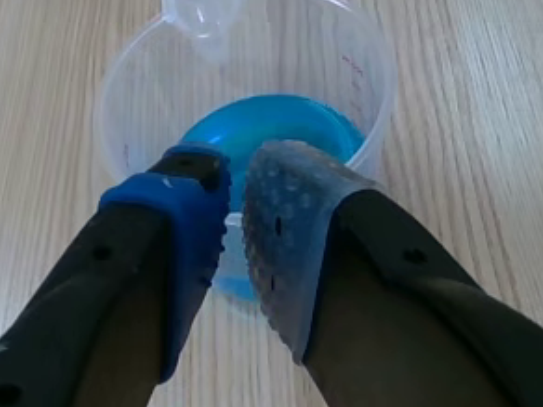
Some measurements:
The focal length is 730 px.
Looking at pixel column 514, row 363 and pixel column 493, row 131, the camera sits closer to pixel column 514, row 363.
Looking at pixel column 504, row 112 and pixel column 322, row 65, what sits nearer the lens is pixel column 322, row 65.
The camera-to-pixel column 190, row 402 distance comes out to 26.6 centimetres.
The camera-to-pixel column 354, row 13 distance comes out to 23.3 centimetres.
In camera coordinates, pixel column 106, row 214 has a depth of 9.9 centimetres.
